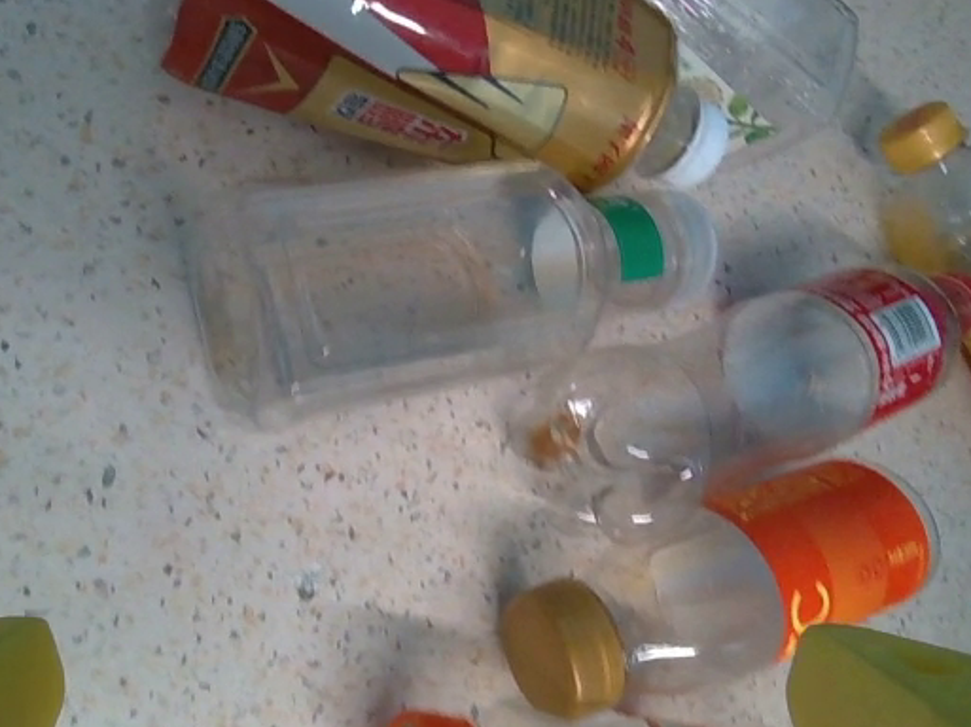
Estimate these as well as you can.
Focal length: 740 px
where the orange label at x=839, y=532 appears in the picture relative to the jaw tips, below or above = above
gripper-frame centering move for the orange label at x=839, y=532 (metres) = right by 0.138; down by 0.080
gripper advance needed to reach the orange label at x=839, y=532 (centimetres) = 12.9
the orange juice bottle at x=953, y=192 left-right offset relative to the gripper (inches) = right by 9.5
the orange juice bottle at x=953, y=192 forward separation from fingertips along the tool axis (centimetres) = 27.7
